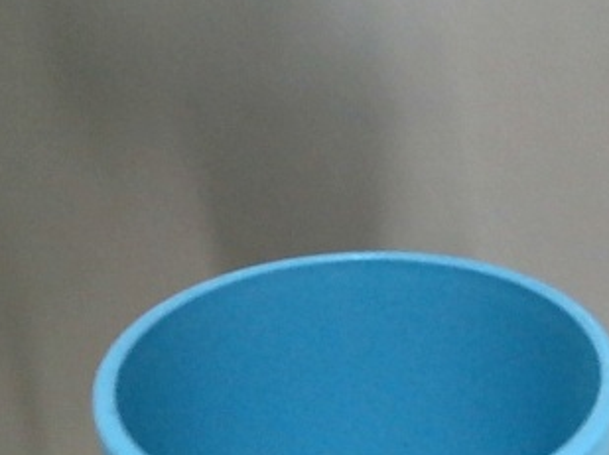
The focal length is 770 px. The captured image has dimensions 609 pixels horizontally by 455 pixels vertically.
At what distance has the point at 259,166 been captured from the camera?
32.3 centimetres

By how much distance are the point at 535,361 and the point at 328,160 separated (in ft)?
0.625

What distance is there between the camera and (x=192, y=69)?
1.068ft

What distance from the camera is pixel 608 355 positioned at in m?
0.119

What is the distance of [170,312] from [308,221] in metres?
0.175

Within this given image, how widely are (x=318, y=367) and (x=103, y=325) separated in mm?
180

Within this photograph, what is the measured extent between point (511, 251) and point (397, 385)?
0.163m

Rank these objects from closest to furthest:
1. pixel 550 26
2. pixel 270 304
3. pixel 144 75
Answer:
1. pixel 270 304
2. pixel 550 26
3. pixel 144 75

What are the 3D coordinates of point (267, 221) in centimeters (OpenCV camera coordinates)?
(-1.4, -0.2, 32.0)

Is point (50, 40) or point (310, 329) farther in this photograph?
point (50, 40)

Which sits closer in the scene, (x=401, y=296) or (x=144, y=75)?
(x=401, y=296)

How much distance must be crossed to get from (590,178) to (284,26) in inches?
5.58

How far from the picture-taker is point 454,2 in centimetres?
31.0

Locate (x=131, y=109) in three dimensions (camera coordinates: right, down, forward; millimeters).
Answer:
(-69, -48, 329)

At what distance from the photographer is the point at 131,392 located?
13.3cm

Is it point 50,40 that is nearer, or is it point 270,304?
point 270,304

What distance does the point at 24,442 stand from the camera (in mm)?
322

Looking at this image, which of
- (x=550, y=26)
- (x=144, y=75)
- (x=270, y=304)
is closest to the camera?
(x=270, y=304)

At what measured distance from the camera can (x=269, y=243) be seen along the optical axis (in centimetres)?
31.9

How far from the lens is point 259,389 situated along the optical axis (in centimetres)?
15.9

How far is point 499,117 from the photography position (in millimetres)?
312

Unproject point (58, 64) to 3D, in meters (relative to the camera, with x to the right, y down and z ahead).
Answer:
(-0.099, -0.066, 0.332)

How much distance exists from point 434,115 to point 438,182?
0.092 feet
